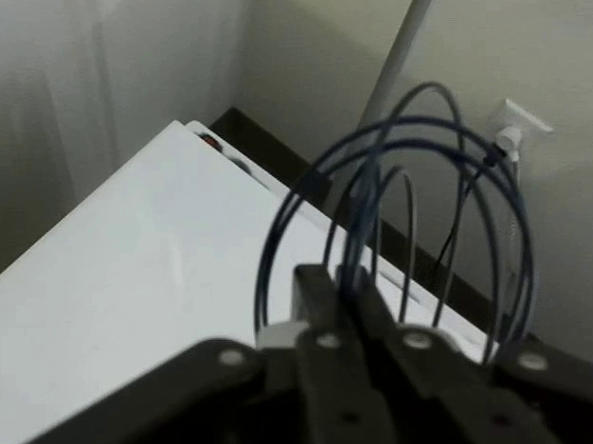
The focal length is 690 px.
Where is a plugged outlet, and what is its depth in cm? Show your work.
Position in the image: (518, 129)
Edge pixels: (495, 111), (535, 145)
Apparent size = √((535 − 495)² + (145 − 111)²) = 52 px
Actual size ≈ 6.8 cm
Distance = focal length × actual size ÷ apparent size = 690 × 6.8 ÷ 52 = 90.2 cm
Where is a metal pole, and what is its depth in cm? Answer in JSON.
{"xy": [404, 42], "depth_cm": 52.2}
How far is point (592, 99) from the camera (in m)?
0.802
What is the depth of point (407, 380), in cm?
11.7
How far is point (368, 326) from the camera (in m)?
0.138
